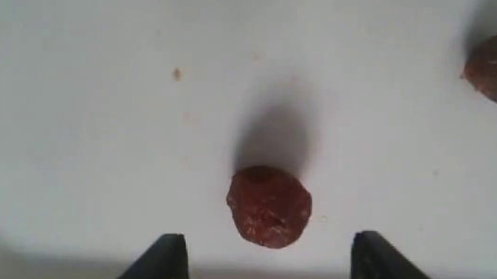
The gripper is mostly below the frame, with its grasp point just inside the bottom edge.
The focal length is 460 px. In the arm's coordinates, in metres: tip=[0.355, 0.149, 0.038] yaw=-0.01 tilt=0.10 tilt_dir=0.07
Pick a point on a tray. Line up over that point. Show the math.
Tray: pixel (143, 65)
Where the gripper would land: (260, 213)
Error right in the picture ≈ -0.036 m
Error up in the picture ≈ 0.043 m
Picture right, in the arm's axes = (cos(yaw), sin(yaw)) = (cos(-0.01), sin(-0.01)) = (1.000, -0.010)
Picture up, in the arm's axes = (-sin(yaw), cos(yaw)) = (0.010, 1.000)
Move = error right · picture right + error up · picture up = -0.036 · (1.000, -0.010) + 0.043 · (0.010, 1.000) = (-0.036, 0.043) m
New position = tip + move = (0.355, 0.149) + (-0.036, 0.043) = (0.319, 0.192) m
Length of the move = √((-0.036)² + 0.043²) = 0.056 m
Lined up before moving (within 0.02 m)? 0.056 ≥ 0.02, so no
